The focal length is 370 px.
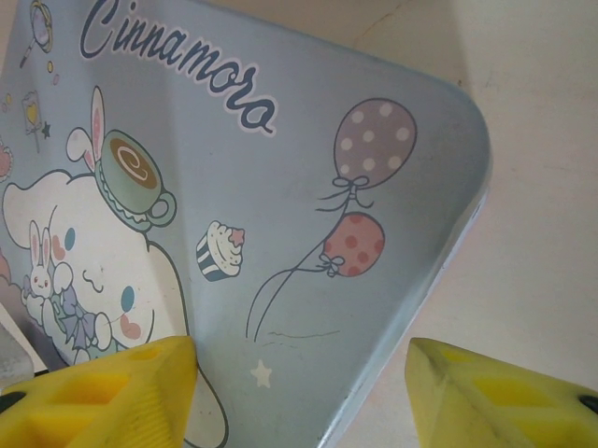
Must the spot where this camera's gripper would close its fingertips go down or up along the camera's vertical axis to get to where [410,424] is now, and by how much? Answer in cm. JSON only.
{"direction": "down", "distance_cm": 4.2}

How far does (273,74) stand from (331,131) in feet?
0.066

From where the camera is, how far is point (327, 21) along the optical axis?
155 millimetres

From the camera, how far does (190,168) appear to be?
0.091 m

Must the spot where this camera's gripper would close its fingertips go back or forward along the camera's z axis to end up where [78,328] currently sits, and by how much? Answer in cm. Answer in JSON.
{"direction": "forward", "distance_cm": 2.2}

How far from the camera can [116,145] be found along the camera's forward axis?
4.17 inches

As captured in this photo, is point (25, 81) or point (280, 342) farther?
point (25, 81)

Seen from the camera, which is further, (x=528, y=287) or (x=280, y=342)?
(x=528, y=287)

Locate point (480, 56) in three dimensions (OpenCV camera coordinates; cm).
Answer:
(6.3, -5.8, 12.6)

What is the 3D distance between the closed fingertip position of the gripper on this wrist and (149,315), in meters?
0.043

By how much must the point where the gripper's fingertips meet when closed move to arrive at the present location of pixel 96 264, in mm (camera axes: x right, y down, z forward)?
(-63, -21, 17)

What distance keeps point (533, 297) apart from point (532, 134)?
0.173 ft

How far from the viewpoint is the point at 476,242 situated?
12.7cm

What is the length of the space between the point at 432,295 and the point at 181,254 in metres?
0.090

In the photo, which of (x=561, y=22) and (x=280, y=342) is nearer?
(x=280, y=342)

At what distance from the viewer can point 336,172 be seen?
0.070 metres

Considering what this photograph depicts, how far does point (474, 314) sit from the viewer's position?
4.99 inches

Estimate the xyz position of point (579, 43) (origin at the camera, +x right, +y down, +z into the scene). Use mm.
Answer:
(87, -56, 112)

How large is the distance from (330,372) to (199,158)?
0.187 feet

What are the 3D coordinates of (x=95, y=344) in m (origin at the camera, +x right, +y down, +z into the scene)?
(-0.062, 0.037, 0.112)

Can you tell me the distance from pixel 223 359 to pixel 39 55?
124 millimetres

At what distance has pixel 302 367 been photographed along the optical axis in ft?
0.247

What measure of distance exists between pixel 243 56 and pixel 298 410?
0.079 metres

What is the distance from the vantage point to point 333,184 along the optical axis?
7.0cm

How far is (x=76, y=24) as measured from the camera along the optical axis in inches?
4.54
